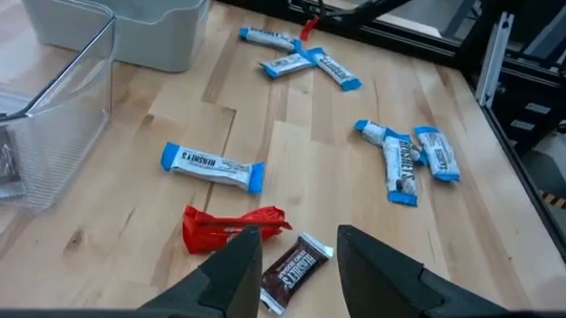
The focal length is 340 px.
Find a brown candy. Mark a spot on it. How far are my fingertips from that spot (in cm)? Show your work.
Where the fingertips would meet: pixel (301, 238), depth ≈ 11.0 cm
Brown candy: pixel (295, 266), depth ≈ 25.9 cm
Ahead = object depth - fingertip depth = 25.9 - 11.0 = 14.9 cm
Right of the fingertips ≈ 1.0 cm
Down from the fingertips ≈ 4.7 cm
Distance = sqrt(ahead^2 + right^2 + down^2) = sqrt(14.9^2 + 1.0^2 + 4.7^2) = 15.7 cm
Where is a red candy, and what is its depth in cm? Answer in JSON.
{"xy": [209, 230], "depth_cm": 25.1}
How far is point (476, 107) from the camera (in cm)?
52.6
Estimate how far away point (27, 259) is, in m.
0.226
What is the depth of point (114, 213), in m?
0.263
